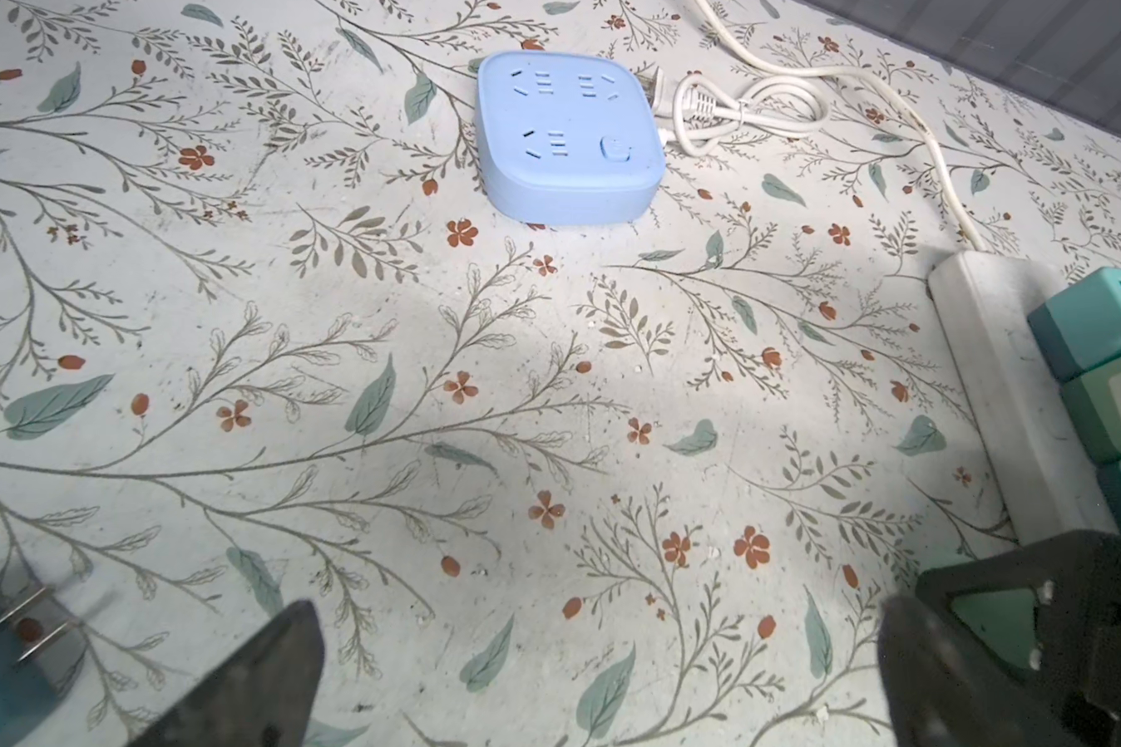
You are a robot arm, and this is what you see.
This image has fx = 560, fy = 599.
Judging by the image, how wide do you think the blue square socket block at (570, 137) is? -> 9.9 cm
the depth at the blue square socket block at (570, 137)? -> 29.7 cm
